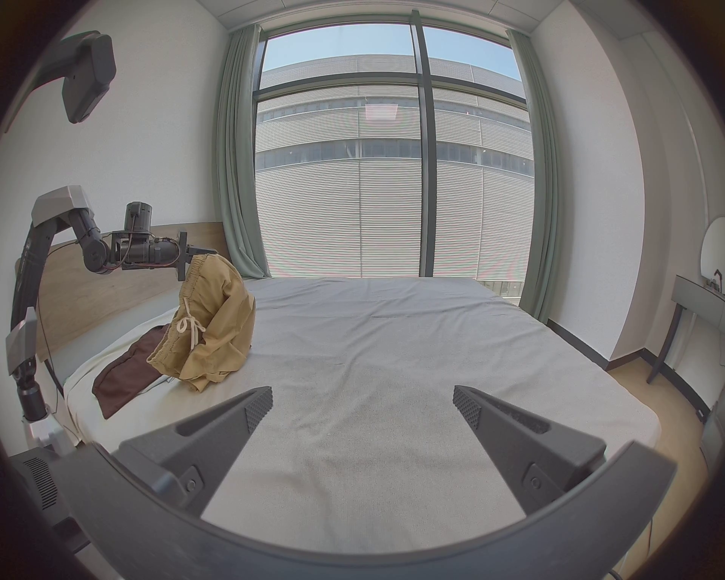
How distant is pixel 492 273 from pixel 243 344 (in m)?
1.734

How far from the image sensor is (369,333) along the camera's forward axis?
68.4 cm

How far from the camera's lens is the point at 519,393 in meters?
0.356

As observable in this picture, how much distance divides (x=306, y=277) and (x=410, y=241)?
89.3 cm

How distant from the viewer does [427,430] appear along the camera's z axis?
314mm

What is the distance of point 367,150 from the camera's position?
132.0 cm

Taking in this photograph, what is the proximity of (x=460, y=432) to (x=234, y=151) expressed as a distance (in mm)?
1970

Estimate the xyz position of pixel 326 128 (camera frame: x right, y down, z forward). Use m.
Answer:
(-0.284, -1.276, 1.264)

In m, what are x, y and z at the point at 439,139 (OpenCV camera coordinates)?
(0.579, -1.130, 1.192)

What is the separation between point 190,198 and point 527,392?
1.996 meters

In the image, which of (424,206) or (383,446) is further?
(424,206)

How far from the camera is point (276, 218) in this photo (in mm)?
1451

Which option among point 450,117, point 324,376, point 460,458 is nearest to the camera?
point 460,458

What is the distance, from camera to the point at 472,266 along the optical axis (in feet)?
4.723

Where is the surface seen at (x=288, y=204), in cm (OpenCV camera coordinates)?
(-58.9, -67.4, 142.7)

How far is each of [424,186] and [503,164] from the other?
0.718 m

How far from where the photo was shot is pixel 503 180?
1.227 m

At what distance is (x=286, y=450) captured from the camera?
0.915 ft

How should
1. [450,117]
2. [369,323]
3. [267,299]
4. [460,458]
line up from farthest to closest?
[450,117] → [267,299] → [369,323] → [460,458]

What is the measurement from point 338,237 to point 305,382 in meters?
1.235

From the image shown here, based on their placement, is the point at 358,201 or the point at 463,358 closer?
the point at 463,358

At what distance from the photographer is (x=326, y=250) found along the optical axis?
60.33 inches

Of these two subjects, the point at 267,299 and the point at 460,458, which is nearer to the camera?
the point at 460,458
